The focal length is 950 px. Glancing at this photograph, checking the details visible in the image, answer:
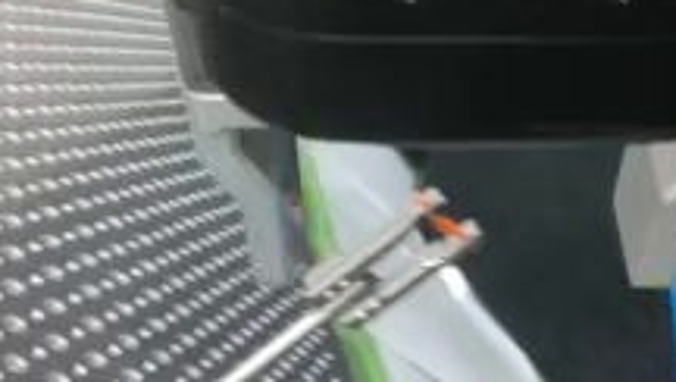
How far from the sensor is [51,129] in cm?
50.5

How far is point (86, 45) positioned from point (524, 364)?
0.601m

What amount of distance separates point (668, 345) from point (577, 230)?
0.153m

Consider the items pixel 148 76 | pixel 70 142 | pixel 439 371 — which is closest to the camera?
pixel 70 142

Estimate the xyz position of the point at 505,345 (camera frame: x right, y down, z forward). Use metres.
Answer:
(0.180, 0.167, 1.011)

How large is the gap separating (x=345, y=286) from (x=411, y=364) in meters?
0.371

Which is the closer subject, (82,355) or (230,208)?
(82,355)

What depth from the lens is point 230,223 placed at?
1.987 ft

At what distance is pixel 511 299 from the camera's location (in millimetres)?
1039

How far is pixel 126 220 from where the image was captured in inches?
19.92

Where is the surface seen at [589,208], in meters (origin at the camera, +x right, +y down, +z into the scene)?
(0.272, 0.019, 1.014)

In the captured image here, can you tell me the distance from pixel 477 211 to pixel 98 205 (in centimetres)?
64.7

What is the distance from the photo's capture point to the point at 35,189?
0.458m

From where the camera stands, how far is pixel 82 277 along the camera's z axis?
1.443 feet

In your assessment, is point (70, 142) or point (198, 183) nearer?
point (70, 142)

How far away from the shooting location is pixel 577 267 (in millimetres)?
1014

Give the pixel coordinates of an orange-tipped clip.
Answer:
(439,223)

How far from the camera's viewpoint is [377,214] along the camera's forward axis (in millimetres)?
924
